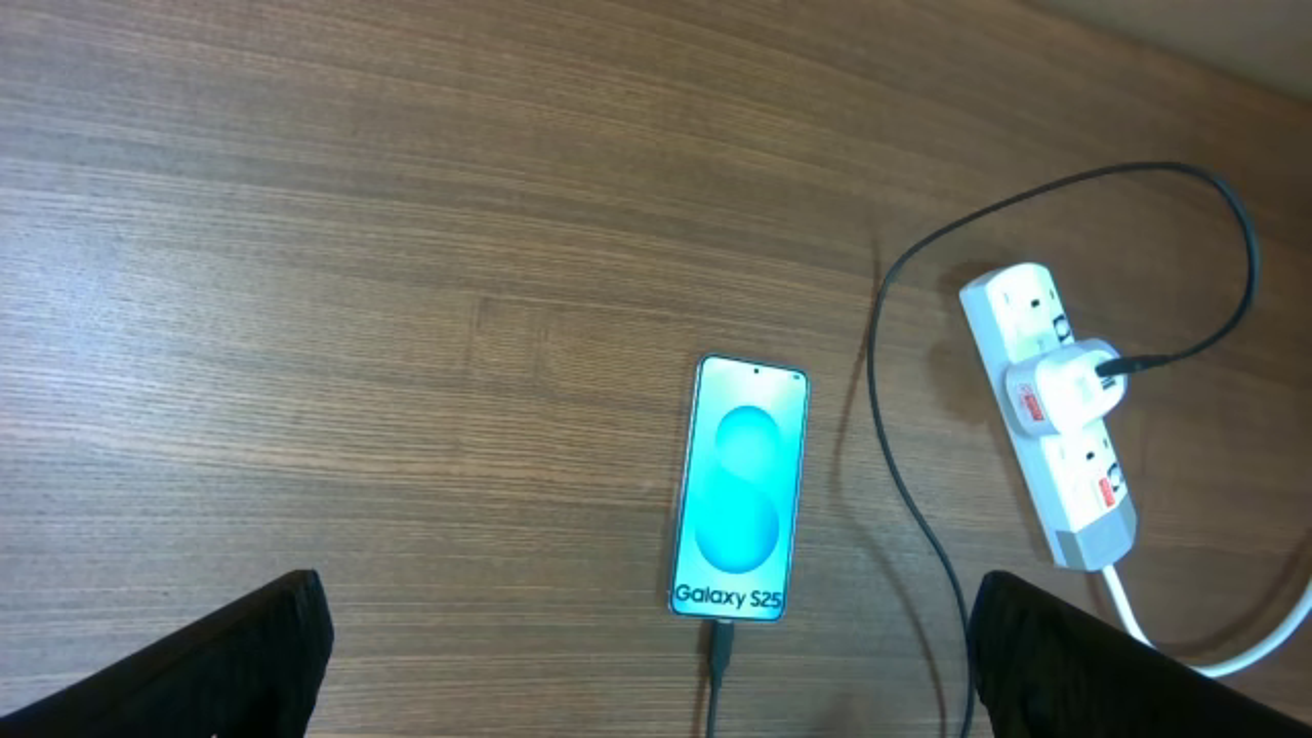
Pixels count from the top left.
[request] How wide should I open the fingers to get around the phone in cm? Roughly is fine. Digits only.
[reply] 7
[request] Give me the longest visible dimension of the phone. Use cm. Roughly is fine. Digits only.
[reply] 14
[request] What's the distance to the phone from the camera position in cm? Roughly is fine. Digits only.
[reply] 38
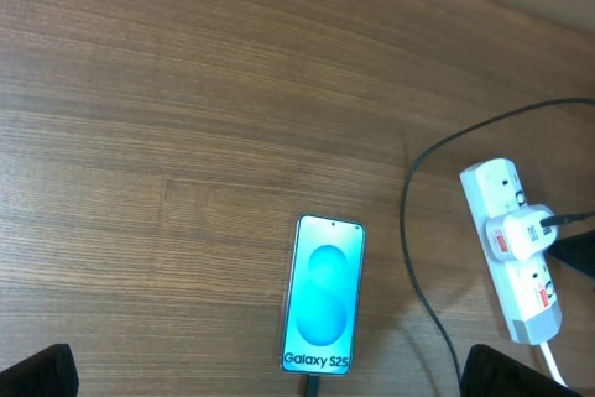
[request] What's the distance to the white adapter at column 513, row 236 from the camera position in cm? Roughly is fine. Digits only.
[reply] 40
